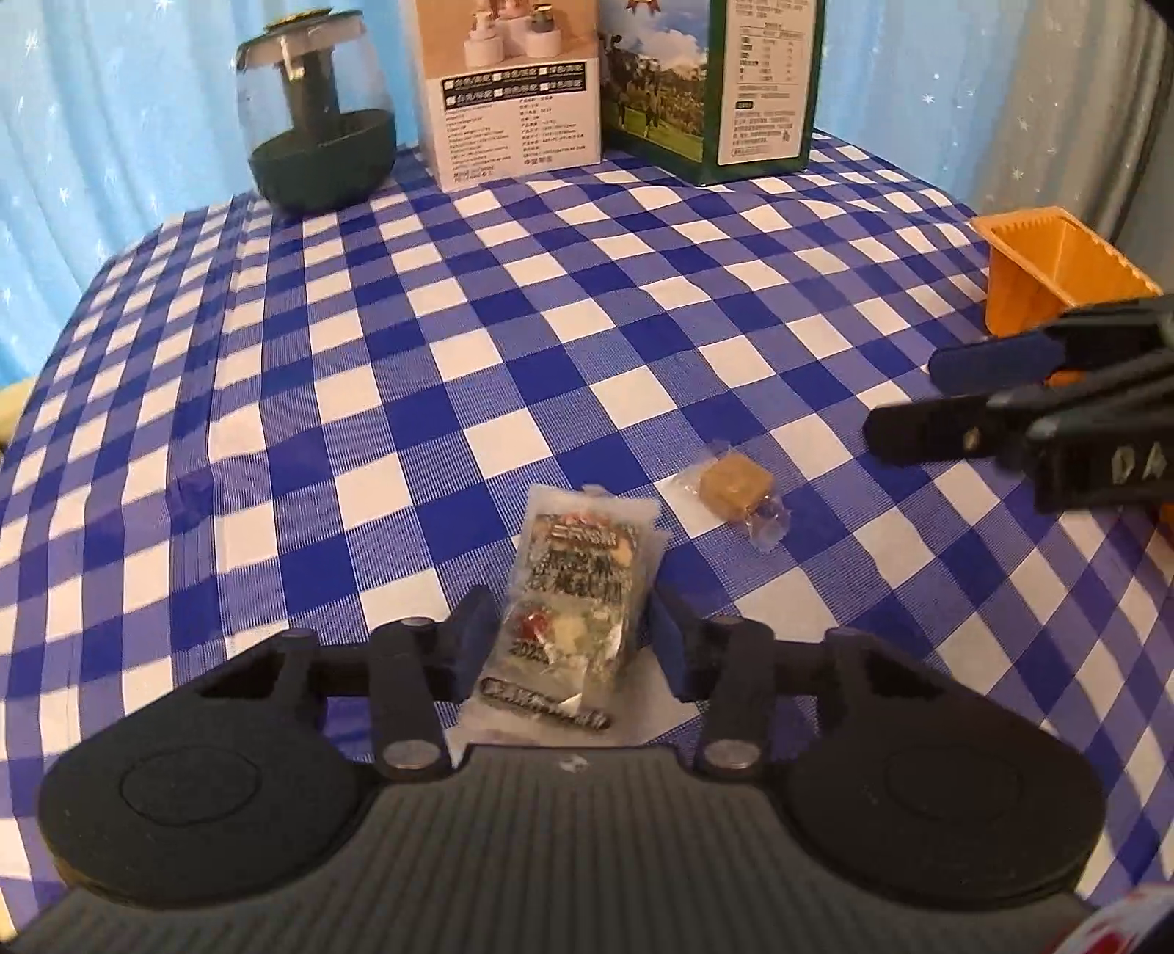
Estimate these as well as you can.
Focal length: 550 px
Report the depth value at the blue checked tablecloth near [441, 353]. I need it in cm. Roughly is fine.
The range from the camera to the blue checked tablecloth near [441, 353] is 24 cm.
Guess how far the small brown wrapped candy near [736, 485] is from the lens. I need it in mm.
From the viewpoint of this photo, the small brown wrapped candy near [736, 485] is 186 mm away.
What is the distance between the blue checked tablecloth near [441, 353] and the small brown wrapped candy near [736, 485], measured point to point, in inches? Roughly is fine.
A straight line from the blue checked tablecloth near [441, 353] to the small brown wrapped candy near [736, 485] would be 6 in long.
